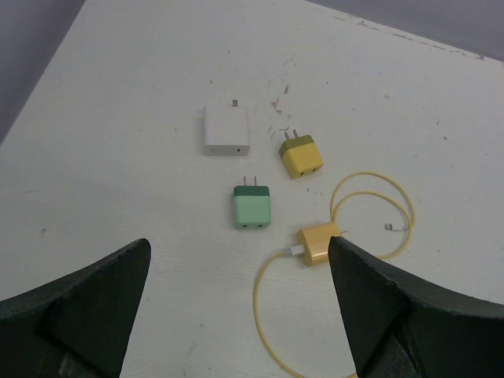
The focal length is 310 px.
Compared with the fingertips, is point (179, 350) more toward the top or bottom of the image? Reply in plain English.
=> Point (179, 350) is nearer the bottom of the image than the fingertips.
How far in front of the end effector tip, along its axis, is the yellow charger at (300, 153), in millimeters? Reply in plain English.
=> For the fingertips to be even with the yellow charger at (300, 153), the arm must advance 204 mm.
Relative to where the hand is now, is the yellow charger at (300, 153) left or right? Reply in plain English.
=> To grasp the yellow charger at (300, 153), the jaws have to slide right.
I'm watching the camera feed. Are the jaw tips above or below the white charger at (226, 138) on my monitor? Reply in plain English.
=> In the image, the jaw tips are below the white charger at (226, 138).
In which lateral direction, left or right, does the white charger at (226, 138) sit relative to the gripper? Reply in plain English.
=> Relative to the gripper, the white charger at (226, 138) is on the left.
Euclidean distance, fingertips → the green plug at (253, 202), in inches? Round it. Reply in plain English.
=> The distance from the fingertips to the green plug at (253, 202) is 8 in.
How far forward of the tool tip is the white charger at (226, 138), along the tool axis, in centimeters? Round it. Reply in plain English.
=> The along-axis distance from the fingertips to the white charger at (226, 138) works out to 21 cm.
